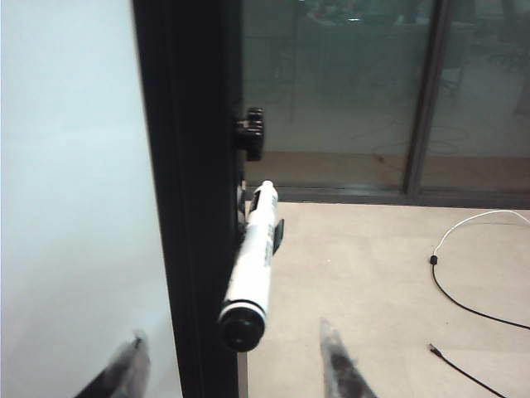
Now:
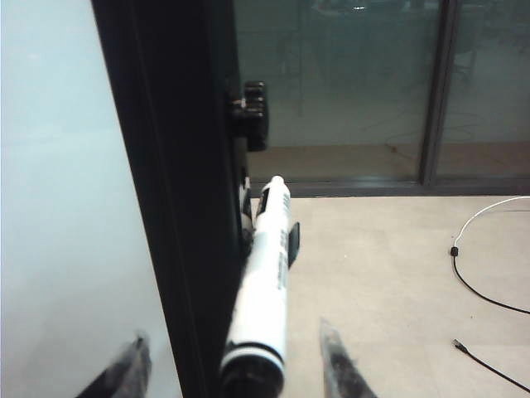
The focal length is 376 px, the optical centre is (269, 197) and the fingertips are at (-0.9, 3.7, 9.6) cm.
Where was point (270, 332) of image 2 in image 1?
[257, 294]
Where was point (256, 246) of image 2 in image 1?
[248, 235]
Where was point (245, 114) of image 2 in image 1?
[246, 132]
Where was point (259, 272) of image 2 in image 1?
[250, 254]
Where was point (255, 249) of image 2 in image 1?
[247, 237]
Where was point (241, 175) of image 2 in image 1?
[239, 178]
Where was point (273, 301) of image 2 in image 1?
[260, 274]
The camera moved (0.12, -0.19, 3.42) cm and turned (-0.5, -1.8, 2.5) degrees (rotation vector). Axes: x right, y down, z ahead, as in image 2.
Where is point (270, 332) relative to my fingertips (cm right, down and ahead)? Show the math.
In image 1: (257, 294)
Lens distortion: small
Corrected for the turn = (257, 294) rotated by (0.5, 1.8, -2.5) degrees = (273, 291)
Parallax in y = 291 − 332 = -41 px
Pixels from centre = 291 − 197 = 94 px
Depth = (focal length × move down − pixels from centre × move ahead) ÷ parallax = (376 × (-0.19) − 94 × 3.42) ÷ (-41) = (-71.44 − 321.48) ÷ (-41) = -392.92 ÷ (-41) = 9.6 cm
Right of the camera = (x − centre x) × depth ÷ focal length = (270 − 269) × 9.6 ÷ 376 = 0.0 cm
Down from the camera = (y − centre y) × depth ÷ focal length = (332 − 197) × 9.6 ÷ 376 = 3.4 cm
From the fingertips = (right, down, depth) − fingertips = (0.0, 3.4, 9.6) − (-0.9, 3.7, 9.6) = (0.9, -0.3, 0.0) cm
Between the fingers? yes
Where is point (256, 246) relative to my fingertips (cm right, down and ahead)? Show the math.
In image 1: (248, 235)
Lens distortion: small
Corrected for the turn = (248, 235) rotated by (0.5, 1.8, -2.5) degrees = (261, 232)
Parallax in y = 232 − 246 = -14 px
Pixels from centre = 232 − 197 = 35 px
Depth = (focal length × move down − pixels from centre × move ahead) ÷ parallax = (376 × (-0.19) − 35 × 3.42) ÷ (-14) = (-71.44 − 119.7) ÷ (-14) = -191.14 ÷ (-14) = 13.7 cm
Right of the camera = (x − centre x) × depth ÷ focal length = (256 − 269) × 13.7 ÷ 376 = -0.5 cm
Down from the camera = (y − centre y) × depth ÷ focal length = (246 − 197) × 13.7 ÷ 376 = 1.8 cm
From the fingertips = (right, down, depth) − fingertips = (-0.5, 1.8, 13.7) − (-0.9, 3.7, 9.6) = (0.4, -1.9, 4.1) cm
Between the fingers? no
